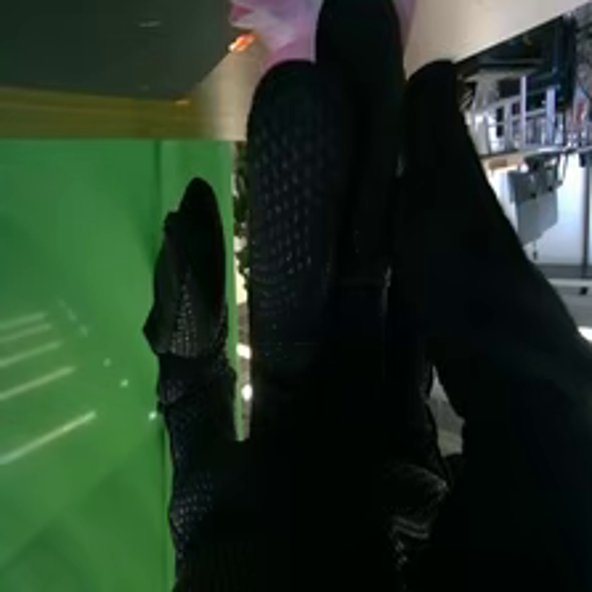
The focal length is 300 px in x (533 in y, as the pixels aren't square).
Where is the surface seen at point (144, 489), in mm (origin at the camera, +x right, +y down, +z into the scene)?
(-618, 446, 1229)

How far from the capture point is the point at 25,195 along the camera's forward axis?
3.057 feet

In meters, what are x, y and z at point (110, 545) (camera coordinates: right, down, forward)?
(-0.708, 0.535, 1.146)

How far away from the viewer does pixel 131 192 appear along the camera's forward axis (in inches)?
45.01

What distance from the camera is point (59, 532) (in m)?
1.034

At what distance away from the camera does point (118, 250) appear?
111.8cm

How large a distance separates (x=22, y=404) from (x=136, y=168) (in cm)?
56.8

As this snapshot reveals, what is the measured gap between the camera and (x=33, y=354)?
3.160ft

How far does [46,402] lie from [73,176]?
43.0cm

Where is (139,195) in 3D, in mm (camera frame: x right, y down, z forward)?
(-607, -220, 1164)

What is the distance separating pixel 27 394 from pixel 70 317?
0.563 ft

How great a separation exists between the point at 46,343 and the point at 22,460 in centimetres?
21.3

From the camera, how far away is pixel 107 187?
108.3 cm

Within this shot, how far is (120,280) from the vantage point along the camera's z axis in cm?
113.1

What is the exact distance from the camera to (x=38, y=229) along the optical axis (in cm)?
95.8

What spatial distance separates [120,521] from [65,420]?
12.16 inches

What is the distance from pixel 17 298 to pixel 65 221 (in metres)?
0.184

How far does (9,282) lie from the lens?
0.917 m
